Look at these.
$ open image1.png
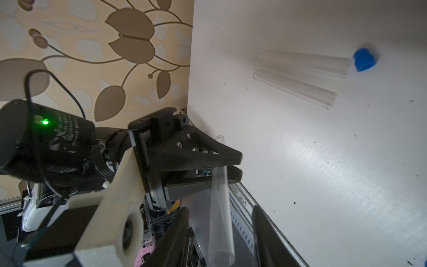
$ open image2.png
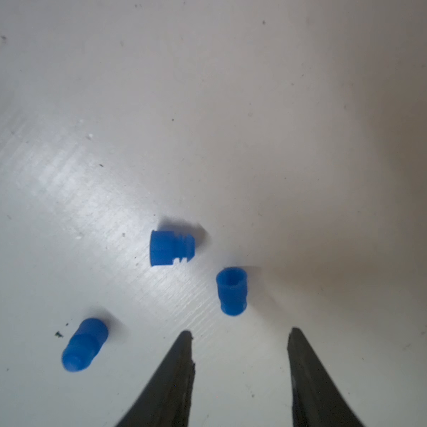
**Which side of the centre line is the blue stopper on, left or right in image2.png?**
Left

